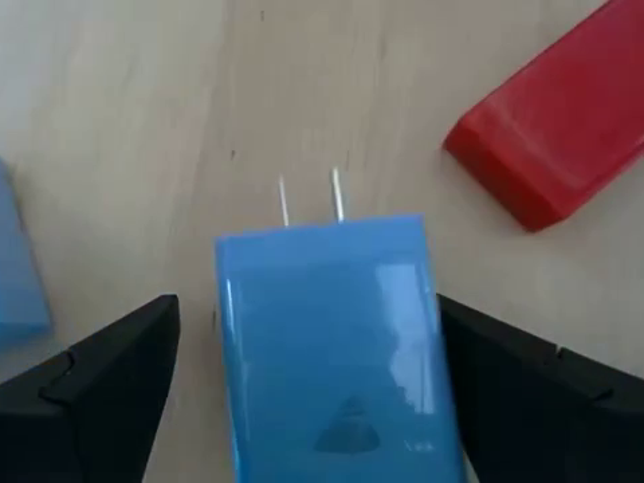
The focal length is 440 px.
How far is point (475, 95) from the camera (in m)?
0.12
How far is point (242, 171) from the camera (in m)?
0.12
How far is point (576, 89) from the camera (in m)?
0.11
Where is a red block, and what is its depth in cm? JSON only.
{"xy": [596, 99], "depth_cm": 10.5}
